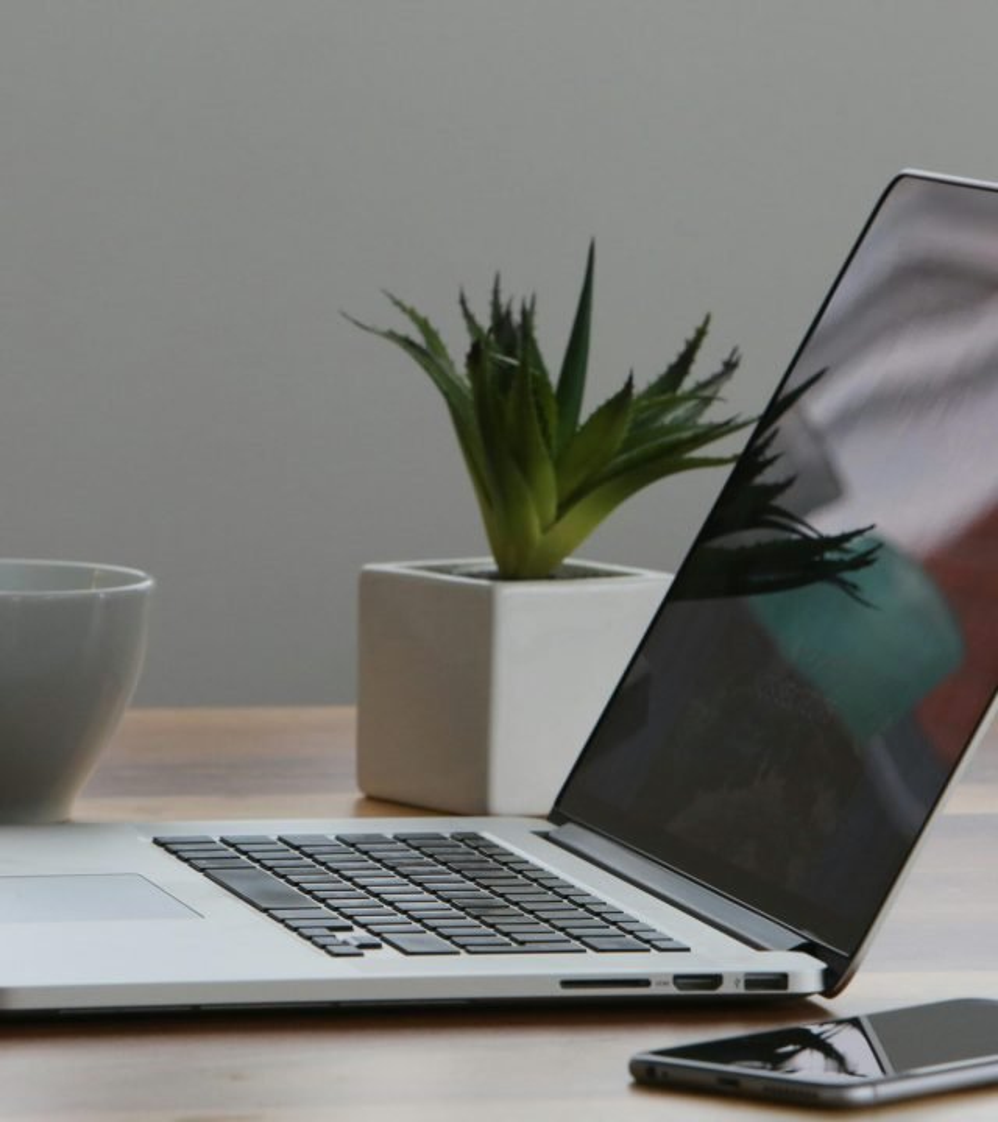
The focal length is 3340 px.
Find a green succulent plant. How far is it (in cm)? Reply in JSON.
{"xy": [549, 435], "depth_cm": 127.4}
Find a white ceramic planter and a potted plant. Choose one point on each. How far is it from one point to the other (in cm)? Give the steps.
White ceramic planter: pixel (488, 678), depth ≈ 123.1 cm
Potted plant: pixel (521, 606), depth ≈ 123.6 cm
Gap in the image plane ≈ 2.9 cm
Depth gap = 123.6 − 123.1 = 0.5 cm
Straight-line distance = √(gap in the image plane² + depth gap²) = √(2.9² + 0.5²) = 2.9 cm
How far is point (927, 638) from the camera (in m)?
1.019
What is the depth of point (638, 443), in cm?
128.7
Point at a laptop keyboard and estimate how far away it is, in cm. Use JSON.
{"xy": [415, 893], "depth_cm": 102.9}
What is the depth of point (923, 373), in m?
1.088
